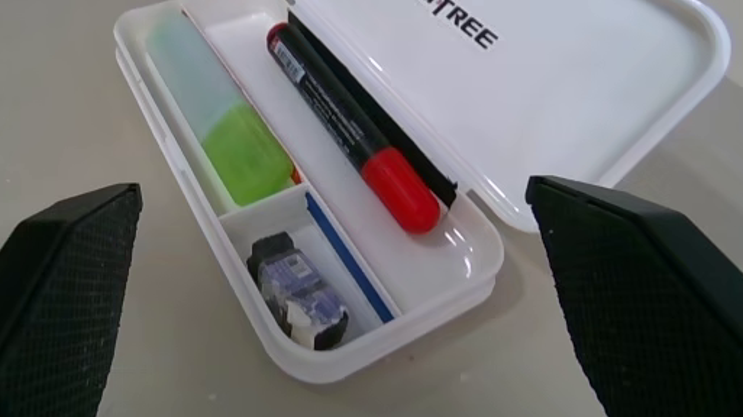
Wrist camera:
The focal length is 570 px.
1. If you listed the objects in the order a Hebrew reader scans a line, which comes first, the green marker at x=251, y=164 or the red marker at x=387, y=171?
the red marker
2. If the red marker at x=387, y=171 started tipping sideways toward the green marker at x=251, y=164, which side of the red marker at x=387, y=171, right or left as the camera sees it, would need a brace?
left
